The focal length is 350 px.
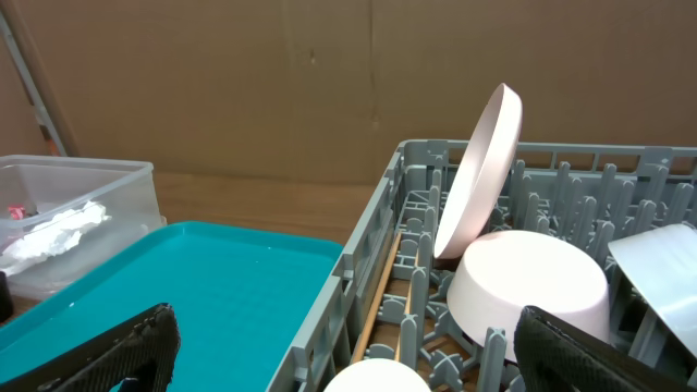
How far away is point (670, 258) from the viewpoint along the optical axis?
228 mm

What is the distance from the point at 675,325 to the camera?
20.6cm

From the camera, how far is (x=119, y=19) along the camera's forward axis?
0.670 m

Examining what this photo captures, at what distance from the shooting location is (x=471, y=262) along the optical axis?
27.7 cm

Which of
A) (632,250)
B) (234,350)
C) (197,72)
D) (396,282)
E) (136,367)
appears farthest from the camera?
(197,72)

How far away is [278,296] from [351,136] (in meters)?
0.325

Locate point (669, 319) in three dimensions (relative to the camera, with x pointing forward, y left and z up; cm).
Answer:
(20.9, -19.3, -7.5)

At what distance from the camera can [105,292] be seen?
40.8cm

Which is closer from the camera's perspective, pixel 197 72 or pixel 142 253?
pixel 142 253

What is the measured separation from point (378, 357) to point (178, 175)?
636 millimetres

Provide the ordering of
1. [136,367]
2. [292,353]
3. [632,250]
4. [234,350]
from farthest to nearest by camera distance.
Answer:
[234,350]
[632,250]
[292,353]
[136,367]

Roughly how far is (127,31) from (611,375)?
84.6cm

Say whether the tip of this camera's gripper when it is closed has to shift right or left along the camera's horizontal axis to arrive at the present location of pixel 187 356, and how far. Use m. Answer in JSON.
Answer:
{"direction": "left", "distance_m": 0.143}

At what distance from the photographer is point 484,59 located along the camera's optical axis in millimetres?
505

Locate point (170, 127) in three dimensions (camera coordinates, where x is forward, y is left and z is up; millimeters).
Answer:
(743, 370, 141)

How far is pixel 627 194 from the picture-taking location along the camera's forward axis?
0.424m

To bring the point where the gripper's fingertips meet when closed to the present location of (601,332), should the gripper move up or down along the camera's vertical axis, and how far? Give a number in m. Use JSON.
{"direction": "down", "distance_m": 0.058}

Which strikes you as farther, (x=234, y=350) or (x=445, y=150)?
(x=445, y=150)

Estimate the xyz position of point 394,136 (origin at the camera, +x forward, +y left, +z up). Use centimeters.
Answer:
(59.2, -8.3, 9.7)

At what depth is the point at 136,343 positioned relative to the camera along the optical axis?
7.7 cm

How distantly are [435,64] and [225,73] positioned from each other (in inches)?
14.68

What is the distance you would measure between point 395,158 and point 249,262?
23.5cm

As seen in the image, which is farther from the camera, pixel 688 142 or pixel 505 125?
pixel 688 142

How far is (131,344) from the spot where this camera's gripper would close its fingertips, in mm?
50

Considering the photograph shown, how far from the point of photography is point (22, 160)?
582 mm

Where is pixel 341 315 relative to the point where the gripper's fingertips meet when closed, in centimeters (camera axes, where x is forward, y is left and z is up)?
(16.5, 0.3, -5.4)

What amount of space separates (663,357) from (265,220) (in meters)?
0.472
